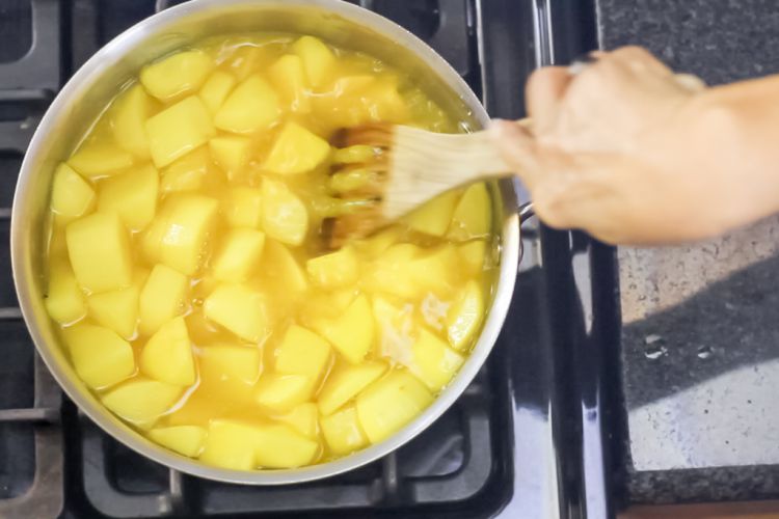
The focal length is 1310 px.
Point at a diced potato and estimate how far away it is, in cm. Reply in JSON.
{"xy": [142, 401], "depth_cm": 68.6}
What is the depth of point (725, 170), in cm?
48.9
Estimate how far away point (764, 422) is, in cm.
67.3
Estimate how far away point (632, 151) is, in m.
0.511
